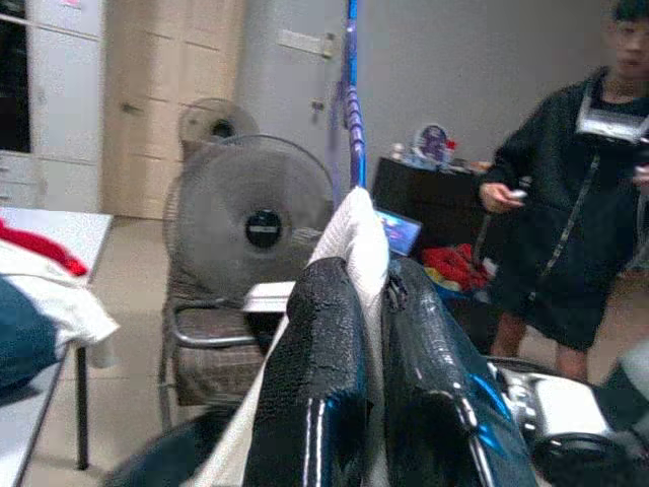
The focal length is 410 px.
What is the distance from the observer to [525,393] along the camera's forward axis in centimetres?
31.6

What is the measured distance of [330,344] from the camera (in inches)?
2.48

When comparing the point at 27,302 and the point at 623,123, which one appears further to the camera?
the point at 623,123

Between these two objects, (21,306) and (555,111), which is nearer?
(21,306)

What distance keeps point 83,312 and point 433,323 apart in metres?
0.584

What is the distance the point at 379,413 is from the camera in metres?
0.071

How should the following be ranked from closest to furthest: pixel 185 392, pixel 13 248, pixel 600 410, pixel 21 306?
1. pixel 600 410
2. pixel 21 306
3. pixel 13 248
4. pixel 185 392

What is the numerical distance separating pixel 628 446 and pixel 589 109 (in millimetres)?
1091

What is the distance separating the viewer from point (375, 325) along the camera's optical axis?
77 millimetres

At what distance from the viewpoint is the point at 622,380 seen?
284mm

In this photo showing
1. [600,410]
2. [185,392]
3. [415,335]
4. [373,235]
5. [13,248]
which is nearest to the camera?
[415,335]

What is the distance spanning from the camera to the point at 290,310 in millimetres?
75

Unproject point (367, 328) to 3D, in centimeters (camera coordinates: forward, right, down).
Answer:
(7.7, 0.8, 1.5)

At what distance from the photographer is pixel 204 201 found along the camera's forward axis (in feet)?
3.300

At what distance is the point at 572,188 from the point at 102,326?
46.91 inches

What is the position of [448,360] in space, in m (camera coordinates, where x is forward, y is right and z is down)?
(0.062, 0.019, 0.017)

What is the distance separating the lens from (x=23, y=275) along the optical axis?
1.684ft

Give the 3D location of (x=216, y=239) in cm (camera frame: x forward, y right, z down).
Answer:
(103.3, -27.6, -2.1)

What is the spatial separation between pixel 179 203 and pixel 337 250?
0.974 meters

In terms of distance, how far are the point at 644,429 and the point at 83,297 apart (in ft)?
2.018

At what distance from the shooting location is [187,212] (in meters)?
1.003

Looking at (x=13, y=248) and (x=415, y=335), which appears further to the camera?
(x=13, y=248)

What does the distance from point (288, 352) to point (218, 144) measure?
1.007 m
